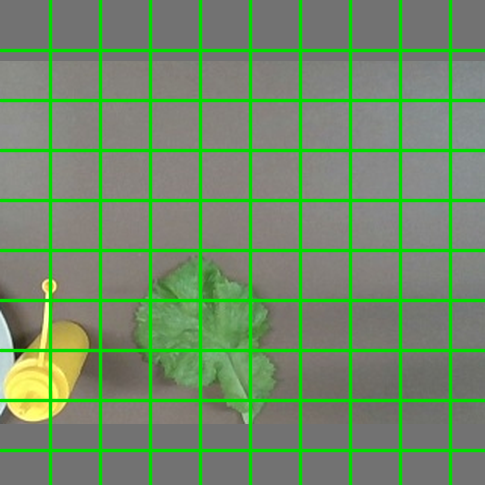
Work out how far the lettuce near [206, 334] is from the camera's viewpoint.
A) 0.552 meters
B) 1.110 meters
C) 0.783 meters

A

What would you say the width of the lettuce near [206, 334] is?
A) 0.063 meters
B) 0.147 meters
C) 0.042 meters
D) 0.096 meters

B

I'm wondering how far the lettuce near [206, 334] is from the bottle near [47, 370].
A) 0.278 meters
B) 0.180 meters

B

